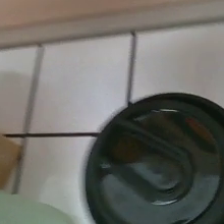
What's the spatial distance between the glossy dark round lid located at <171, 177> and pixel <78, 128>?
0.180 m
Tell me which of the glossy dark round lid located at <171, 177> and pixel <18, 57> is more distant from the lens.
pixel <18, 57>
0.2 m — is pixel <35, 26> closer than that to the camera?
no
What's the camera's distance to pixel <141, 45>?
0.370 m
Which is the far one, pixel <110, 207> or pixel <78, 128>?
pixel <78, 128>
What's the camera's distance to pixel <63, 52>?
0.398 m
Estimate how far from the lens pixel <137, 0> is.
0.384 m
